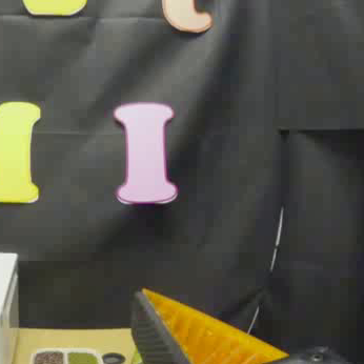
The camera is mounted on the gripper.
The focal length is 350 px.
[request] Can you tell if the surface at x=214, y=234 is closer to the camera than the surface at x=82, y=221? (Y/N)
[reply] N.
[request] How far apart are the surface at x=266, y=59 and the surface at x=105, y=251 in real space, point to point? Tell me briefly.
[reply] Close to 83 cm.
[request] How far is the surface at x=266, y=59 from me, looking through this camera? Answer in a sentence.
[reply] It's 101 cm away.
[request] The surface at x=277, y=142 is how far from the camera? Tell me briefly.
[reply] 104 cm.
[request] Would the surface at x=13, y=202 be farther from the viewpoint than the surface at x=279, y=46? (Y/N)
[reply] N.
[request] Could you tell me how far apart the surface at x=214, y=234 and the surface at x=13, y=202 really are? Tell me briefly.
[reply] ~59 cm
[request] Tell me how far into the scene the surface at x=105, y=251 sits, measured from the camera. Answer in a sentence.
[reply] Its depth is about 90 cm.
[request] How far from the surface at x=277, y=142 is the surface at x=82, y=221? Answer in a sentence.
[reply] I get 65 cm.
